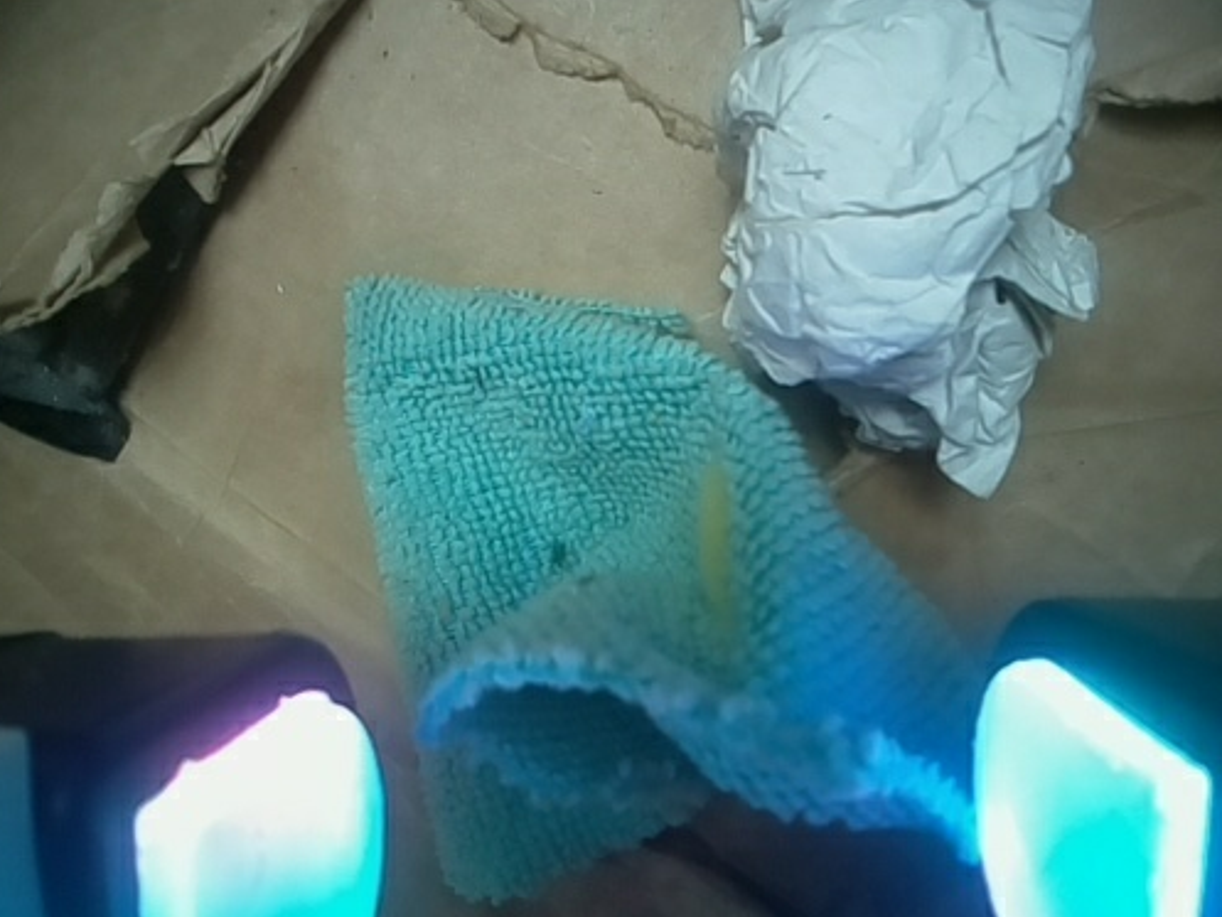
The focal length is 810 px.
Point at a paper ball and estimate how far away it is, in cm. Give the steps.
Location: (915, 143)
Endpoints: (740, 195), (1054, 190)
Size in the image = √((1054 - 740)² + (195 - 190)²) = 314 px
True size ≈ 2.8 cm
Depth = focal length · true size / size in the image = 810 · 2.8 / 314 = 7.2 cm
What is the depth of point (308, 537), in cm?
13.7
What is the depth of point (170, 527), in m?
0.14
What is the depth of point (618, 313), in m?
0.12
